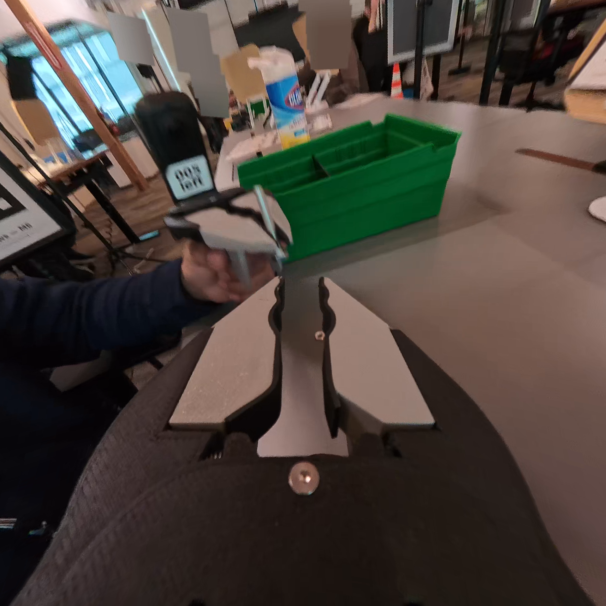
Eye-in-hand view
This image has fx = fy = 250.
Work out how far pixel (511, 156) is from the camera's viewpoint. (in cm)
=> 43.1 centimetres
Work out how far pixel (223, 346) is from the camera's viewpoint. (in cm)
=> 8.7 centimetres
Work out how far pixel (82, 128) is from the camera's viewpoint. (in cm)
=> 446.9 centimetres
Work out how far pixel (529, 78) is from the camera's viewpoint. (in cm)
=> 198.2 centimetres
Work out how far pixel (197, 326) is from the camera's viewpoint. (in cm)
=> 32.6 centimetres
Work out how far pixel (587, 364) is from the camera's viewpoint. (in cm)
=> 18.3 centimetres
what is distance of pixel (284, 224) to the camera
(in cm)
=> 16.2 centimetres
